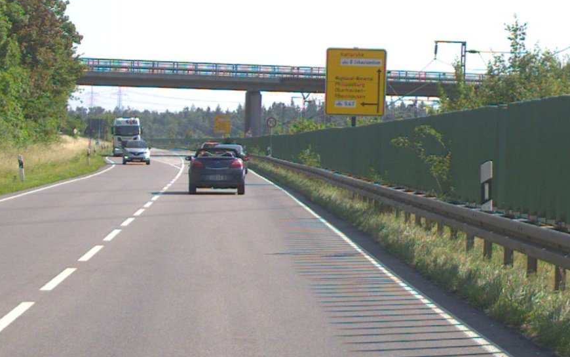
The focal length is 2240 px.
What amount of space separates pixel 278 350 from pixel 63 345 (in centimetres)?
170

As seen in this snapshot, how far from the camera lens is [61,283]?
82.8ft

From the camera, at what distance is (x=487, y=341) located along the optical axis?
17736 millimetres

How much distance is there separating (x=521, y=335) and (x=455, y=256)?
1150 cm

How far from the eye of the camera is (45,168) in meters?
77.0

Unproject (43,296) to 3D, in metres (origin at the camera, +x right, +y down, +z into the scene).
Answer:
(-2.44, 1.19, 22.70)

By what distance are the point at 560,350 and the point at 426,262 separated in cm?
1255

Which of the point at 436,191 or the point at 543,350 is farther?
the point at 436,191

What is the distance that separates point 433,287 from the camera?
968 inches

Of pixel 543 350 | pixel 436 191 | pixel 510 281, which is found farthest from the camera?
pixel 436 191

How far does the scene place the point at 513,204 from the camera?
25512mm

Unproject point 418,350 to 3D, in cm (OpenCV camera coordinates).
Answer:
(101, 128, 1693)

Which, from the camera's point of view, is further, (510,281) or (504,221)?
(504,221)

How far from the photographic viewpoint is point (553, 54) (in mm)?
47073

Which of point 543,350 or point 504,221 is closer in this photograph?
point 543,350

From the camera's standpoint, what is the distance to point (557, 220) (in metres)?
22.7

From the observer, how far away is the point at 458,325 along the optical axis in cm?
1924

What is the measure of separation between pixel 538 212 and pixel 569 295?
3257 millimetres

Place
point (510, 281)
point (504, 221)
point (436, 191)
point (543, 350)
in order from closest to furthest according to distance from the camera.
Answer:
point (543, 350), point (510, 281), point (504, 221), point (436, 191)

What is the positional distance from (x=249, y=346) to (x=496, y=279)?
758 cm

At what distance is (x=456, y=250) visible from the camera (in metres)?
30.5

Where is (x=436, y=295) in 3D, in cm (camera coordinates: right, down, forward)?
(156, 120, 2319)

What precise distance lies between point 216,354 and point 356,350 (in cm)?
110
